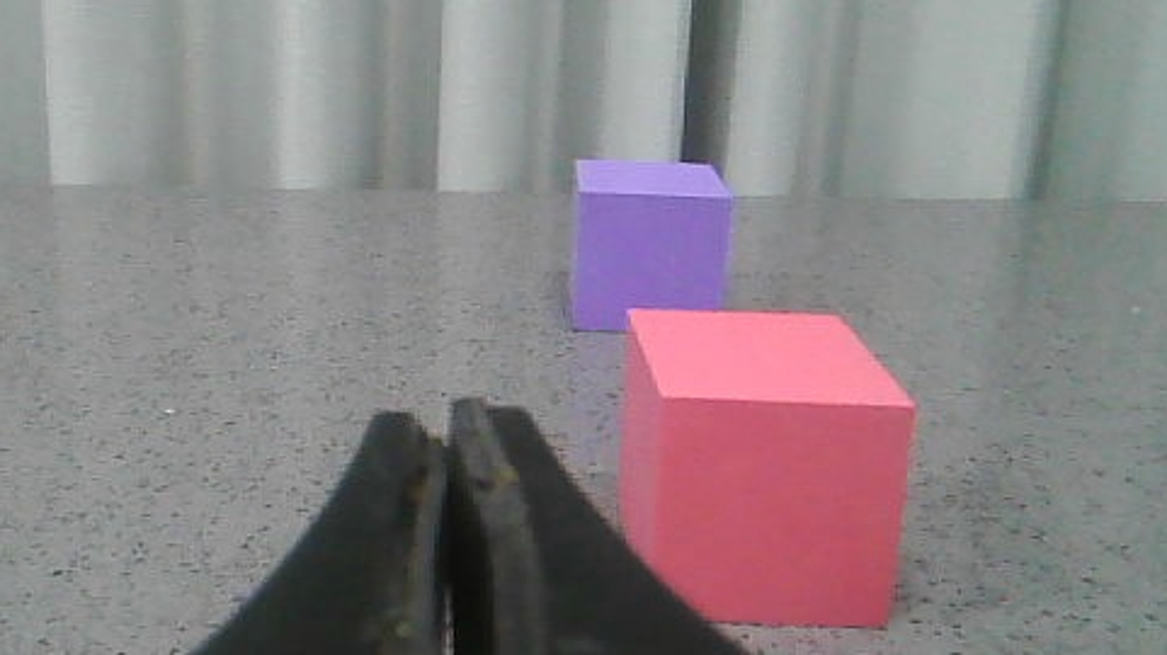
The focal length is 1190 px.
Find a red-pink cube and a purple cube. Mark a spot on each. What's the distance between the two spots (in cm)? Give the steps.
Red-pink cube: pixel (767, 428), depth ≈ 28.5 cm
Purple cube: pixel (653, 221), depth ≈ 47.9 cm
Gap across the image ≈ 4.9 cm
Depth gap = 47.9 - 28.5 = 19.4 cm
Straight-line distance = √(gap across the image² + depth gap²) = √(4.9² + 19.4²) = 20.0 cm
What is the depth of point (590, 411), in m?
0.417
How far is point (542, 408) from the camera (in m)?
0.418
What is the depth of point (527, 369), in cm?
45.2
